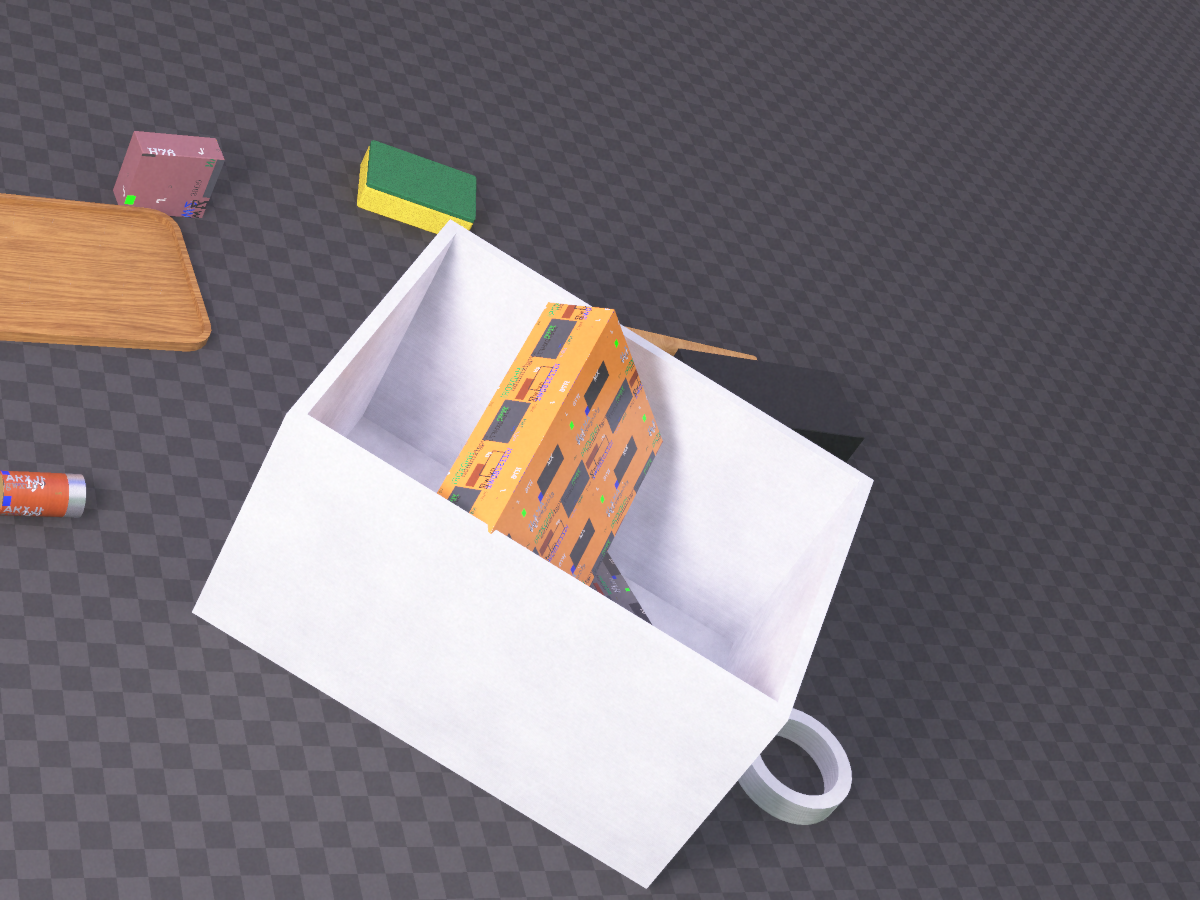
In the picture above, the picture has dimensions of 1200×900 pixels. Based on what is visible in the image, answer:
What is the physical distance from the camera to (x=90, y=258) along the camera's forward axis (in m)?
1.642

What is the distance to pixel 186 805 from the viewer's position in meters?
1.313

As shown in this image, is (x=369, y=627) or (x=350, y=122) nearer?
(x=369, y=627)

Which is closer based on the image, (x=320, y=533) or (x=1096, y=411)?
(x=320, y=533)

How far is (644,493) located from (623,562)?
7.9 centimetres

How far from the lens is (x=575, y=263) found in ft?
6.426

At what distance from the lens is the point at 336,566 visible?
135.8 cm

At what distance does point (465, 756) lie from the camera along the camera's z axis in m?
1.423

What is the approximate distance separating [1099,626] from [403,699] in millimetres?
828

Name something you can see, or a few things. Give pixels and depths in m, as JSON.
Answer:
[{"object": "sponge", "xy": [415, 189], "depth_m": 1.867}, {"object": "battery", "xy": [42, 494], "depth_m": 1.407}]

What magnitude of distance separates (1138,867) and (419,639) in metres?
0.731

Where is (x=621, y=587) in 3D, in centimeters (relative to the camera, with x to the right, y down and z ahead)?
(1.7, 10.8, 150.4)

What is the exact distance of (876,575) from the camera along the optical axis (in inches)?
71.75

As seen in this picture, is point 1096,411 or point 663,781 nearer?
point 663,781

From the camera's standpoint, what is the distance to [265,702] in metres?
1.403

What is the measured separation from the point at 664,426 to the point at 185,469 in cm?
38.7

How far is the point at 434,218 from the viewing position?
187.3 centimetres

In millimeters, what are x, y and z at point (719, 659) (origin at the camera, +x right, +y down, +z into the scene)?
(103, 180, 1642)
